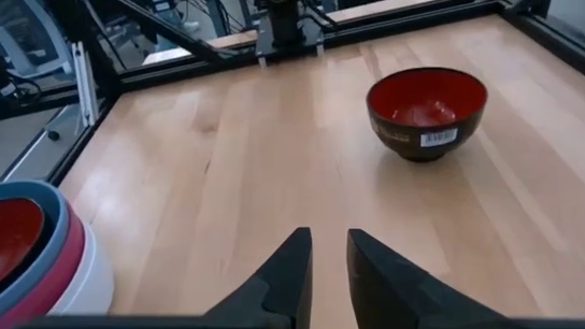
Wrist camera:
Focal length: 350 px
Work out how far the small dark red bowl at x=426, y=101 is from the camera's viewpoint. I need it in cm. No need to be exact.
approx. 39 cm
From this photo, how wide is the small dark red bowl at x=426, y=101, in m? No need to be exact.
approx. 0.11 m
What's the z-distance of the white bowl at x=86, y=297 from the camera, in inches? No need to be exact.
approx. 11 in
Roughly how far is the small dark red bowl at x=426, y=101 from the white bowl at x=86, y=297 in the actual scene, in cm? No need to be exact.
approx. 38 cm
